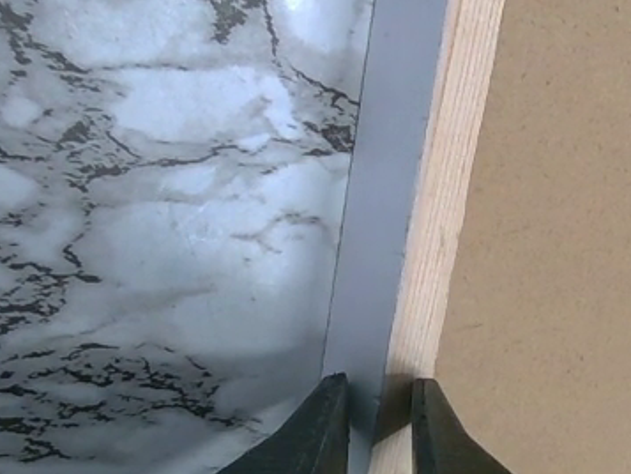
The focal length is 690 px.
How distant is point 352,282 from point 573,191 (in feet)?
0.232

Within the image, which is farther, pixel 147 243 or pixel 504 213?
pixel 504 213

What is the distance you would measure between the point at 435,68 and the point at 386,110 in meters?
0.013

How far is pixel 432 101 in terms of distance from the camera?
0.131 m

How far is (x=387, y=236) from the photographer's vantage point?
0.139 metres

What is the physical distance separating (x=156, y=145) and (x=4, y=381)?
0.150ft

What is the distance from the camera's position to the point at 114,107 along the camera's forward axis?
0.117 meters

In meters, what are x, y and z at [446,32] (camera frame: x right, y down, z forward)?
(0.024, -0.037, 0.129)

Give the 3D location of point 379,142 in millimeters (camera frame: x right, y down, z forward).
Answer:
(13, -19, 140)

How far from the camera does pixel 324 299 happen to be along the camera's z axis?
0.151 m

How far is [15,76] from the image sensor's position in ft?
0.354

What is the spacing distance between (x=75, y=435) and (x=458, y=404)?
0.309 ft

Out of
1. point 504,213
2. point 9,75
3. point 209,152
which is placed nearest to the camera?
point 9,75

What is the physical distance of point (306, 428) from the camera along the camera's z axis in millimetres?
110

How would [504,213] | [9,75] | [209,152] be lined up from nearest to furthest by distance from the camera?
[9,75]
[209,152]
[504,213]

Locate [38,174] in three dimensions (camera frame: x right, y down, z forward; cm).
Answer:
(-4.2, -0.9, 11.3)

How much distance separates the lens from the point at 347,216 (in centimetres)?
14.7

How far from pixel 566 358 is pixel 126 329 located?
0.418ft

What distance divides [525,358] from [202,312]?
96 millimetres

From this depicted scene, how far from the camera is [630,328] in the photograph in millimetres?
207

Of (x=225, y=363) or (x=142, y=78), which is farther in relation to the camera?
(x=225, y=363)

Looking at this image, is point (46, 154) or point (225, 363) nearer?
point (46, 154)

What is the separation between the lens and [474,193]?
6.29 inches
